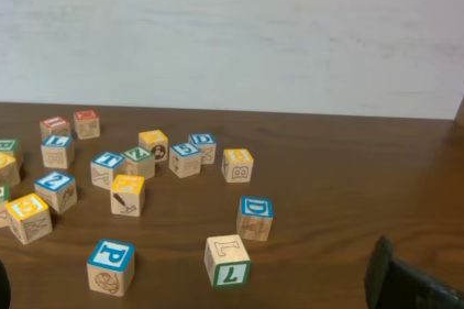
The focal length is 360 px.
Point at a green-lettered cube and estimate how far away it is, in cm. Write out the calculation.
Position in the image: (227, 258)
Edge pixels: (225, 236), (229, 286)
Apparent size = sqrt((229 - 225)**2 + (286 - 236)**2) = 50 px
True size ~ 4.1 cm
Distance = focal length * true size / apparent size = 360 * 4.1 / 50 = 29.5 cm
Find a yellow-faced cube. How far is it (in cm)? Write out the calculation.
Position in the image: (126, 189)
Edge pixels: (125, 215), (129, 176)
Apparent size = sqrt((129 - 125)**2 + (215 - 176)**2) = 39 px
True size ~ 4.1 cm
Distance = focal length * true size / apparent size = 360 * 4.1 / 39 = 37.8 cm
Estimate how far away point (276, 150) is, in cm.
51.8
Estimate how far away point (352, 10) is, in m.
0.565
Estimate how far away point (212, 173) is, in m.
0.452
